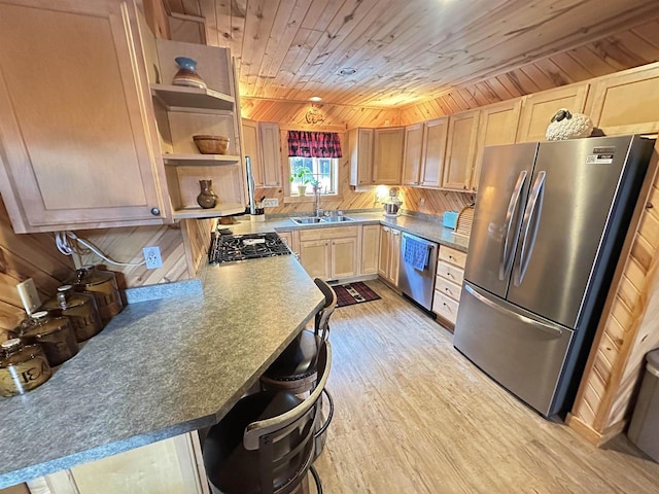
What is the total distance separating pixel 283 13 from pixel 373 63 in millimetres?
1025

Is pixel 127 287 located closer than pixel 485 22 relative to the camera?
Yes

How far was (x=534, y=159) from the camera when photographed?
172 centimetres

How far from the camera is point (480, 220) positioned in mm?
2145

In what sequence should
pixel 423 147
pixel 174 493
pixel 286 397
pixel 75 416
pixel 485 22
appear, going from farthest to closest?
1. pixel 423 147
2. pixel 485 22
3. pixel 286 397
4. pixel 174 493
5. pixel 75 416

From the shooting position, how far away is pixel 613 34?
6.35 feet

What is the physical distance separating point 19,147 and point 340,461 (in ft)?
6.71

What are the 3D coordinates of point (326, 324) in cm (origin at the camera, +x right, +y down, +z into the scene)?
(-1, 39, 139)

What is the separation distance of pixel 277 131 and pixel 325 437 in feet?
11.0

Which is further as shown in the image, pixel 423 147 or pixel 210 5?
pixel 423 147

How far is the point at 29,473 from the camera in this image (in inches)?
25.7

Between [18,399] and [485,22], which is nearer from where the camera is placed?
[18,399]

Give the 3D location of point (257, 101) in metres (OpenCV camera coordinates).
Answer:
(-0.94, -1.92, 3.62)

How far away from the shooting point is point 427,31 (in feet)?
6.23

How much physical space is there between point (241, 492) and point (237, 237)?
7.43 feet

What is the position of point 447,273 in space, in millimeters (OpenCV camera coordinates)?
(1183, 264, 2748)

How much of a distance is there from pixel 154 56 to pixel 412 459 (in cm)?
250

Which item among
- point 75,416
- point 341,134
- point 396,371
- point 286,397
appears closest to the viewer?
point 75,416

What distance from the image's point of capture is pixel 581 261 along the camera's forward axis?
5.10ft

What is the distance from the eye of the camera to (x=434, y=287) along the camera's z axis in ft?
9.68

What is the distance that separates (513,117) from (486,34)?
727mm

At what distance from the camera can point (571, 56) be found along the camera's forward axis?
220 cm

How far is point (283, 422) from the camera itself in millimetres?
770
